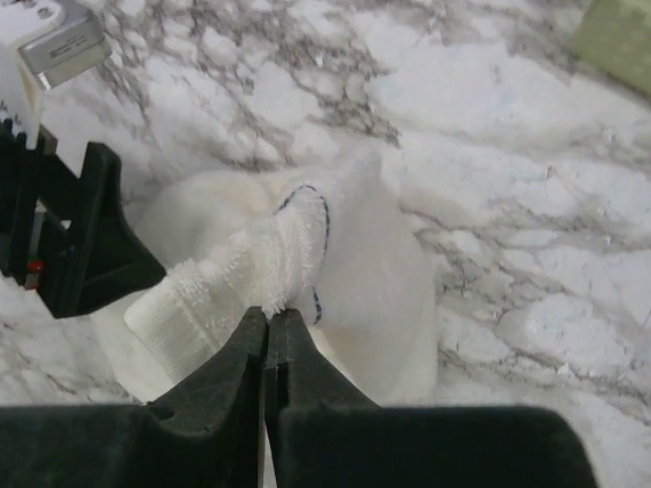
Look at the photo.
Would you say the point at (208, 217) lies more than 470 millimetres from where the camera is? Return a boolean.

False

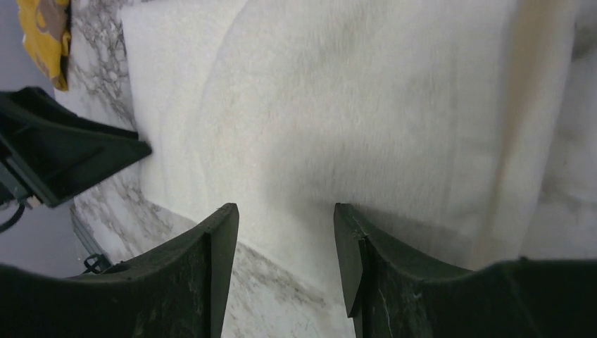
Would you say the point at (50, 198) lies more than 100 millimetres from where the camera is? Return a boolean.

True

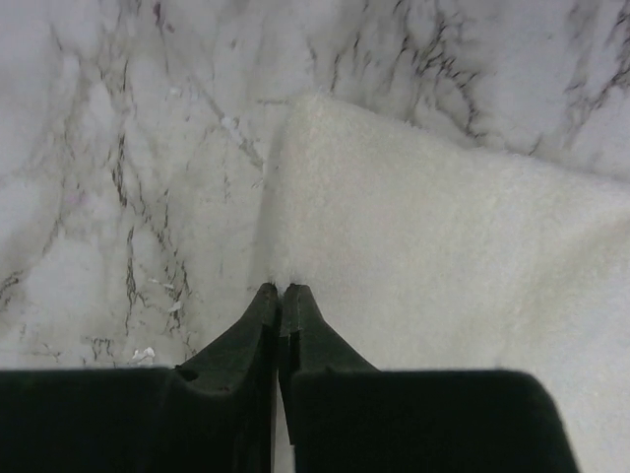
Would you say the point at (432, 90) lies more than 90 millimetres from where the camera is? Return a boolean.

True

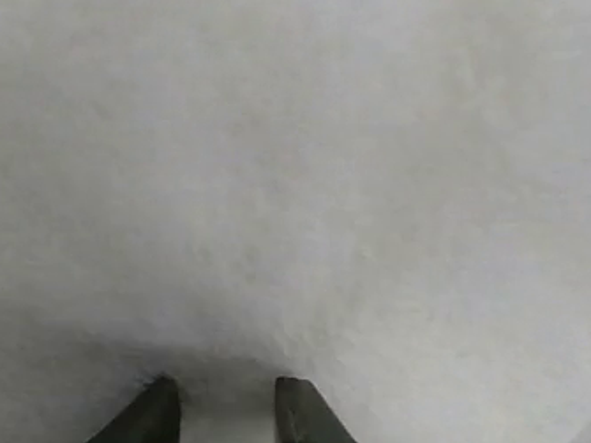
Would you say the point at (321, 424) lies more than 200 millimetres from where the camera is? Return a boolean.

False

